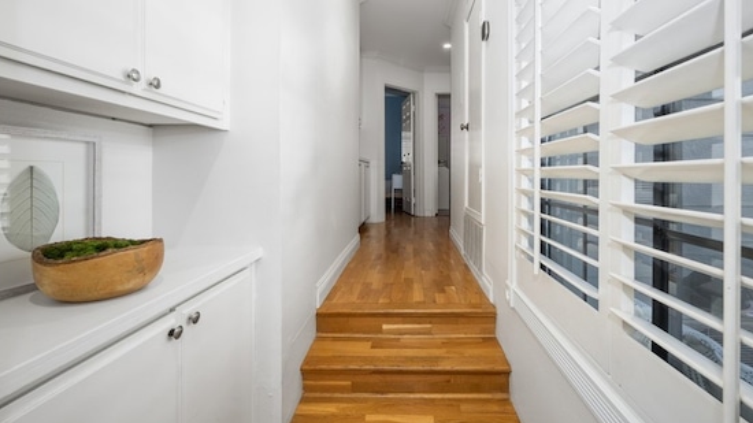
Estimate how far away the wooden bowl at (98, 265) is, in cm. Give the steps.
Opposite edges: (31, 268), (161, 268)
Physical size: about 28.7 cm
Size in the image = 161 - 31 = 130 px
Focal length: about 320 px
Depth = focal length * physical size / size in the image = 320 * 28.7 / 130 = 70.6 cm
